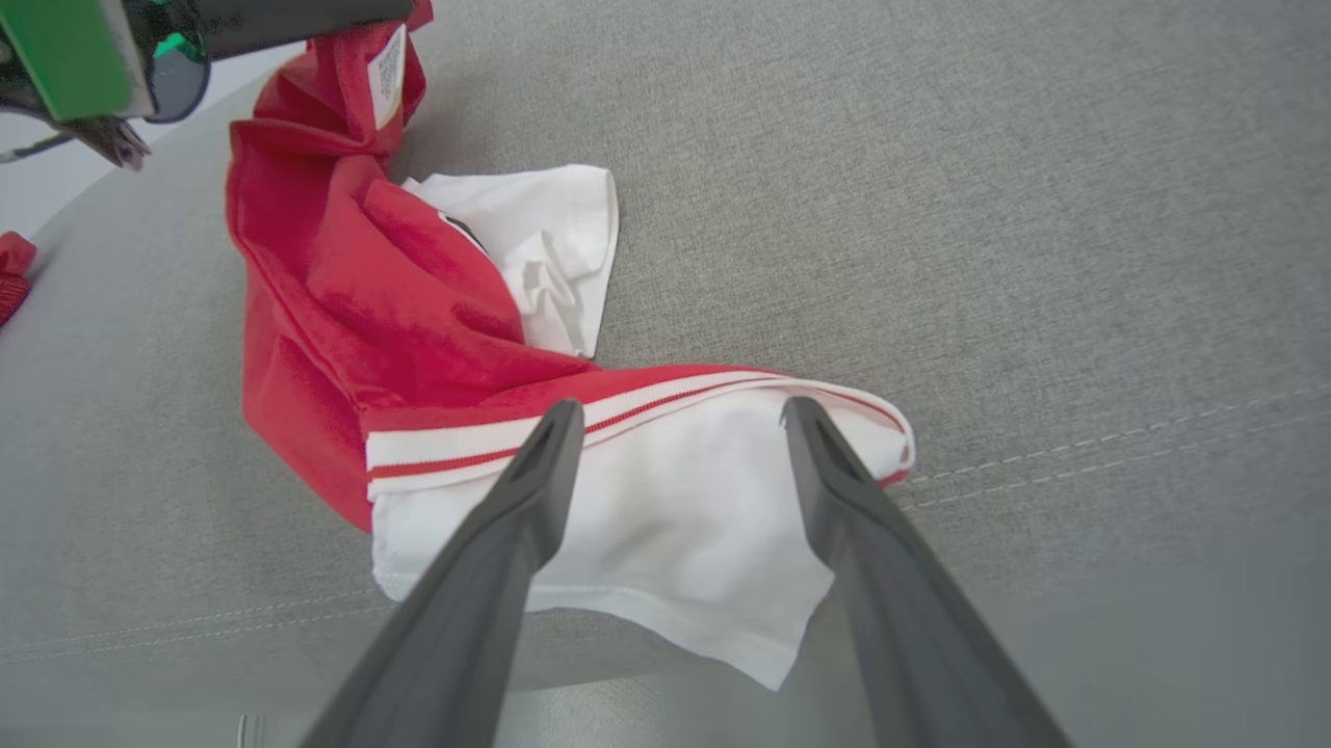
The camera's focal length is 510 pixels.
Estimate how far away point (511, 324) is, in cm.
15.1
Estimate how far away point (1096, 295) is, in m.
0.140
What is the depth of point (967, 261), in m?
0.150
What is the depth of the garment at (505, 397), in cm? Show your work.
Real span ~ 23.0 cm
Edge pixels: (228, 186), (804, 625)
Span in pixels = sqrt((804 - 228)**2 + (625 - 186)**2) = 724 px
Distance = focal length * real span / span in pixels = 510 * 23.0 / 724 = 16.2 cm
